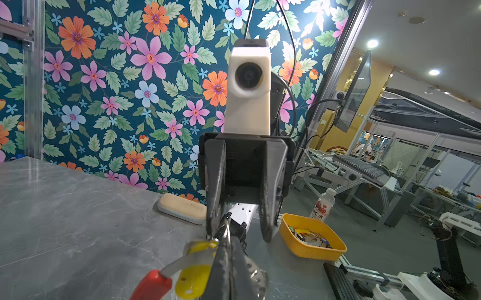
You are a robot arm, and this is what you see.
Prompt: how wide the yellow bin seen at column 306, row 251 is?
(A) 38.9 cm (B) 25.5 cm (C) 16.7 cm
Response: (B)

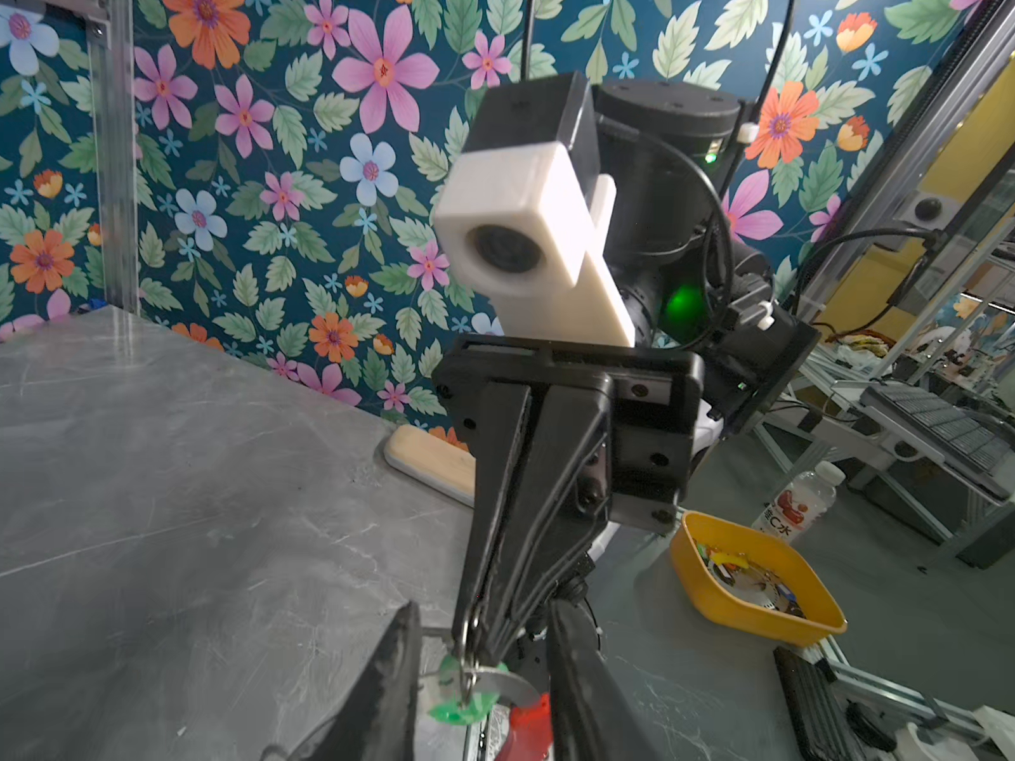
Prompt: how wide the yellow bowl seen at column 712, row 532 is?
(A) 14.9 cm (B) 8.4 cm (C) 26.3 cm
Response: (C)

